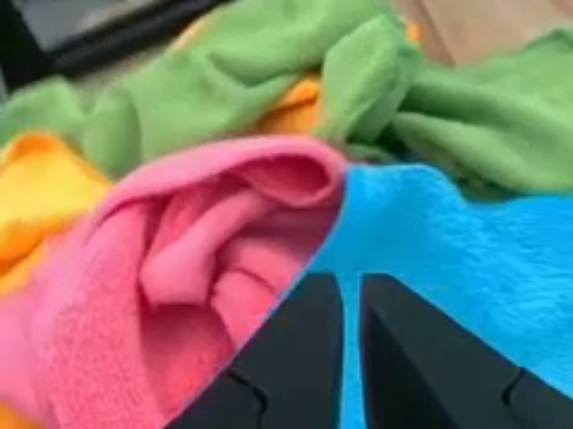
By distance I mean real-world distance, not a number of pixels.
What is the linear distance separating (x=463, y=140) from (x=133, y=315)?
0.149 m

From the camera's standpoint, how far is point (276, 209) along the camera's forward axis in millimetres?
288

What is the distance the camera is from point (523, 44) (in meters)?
0.436

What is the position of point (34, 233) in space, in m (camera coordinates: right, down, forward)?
(-0.130, 0.009, 0.402)

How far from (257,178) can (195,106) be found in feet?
0.499

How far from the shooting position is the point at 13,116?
51.1 centimetres

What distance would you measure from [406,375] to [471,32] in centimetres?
41.7

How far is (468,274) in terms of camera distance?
26.1 centimetres

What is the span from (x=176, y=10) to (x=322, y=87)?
35.8 centimetres

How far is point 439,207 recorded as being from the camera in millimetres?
273

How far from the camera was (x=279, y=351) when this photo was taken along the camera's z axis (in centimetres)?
8.1

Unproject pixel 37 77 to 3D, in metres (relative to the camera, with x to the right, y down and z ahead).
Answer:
(-0.226, -0.124, 0.697)

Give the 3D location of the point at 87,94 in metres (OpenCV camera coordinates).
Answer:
(-0.123, -0.074, 0.477)

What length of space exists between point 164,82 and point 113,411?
9.87 inches

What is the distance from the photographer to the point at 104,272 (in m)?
0.257

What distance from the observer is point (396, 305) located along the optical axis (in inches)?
3.75

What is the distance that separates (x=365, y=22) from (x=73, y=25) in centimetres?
48.2

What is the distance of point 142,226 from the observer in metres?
0.276
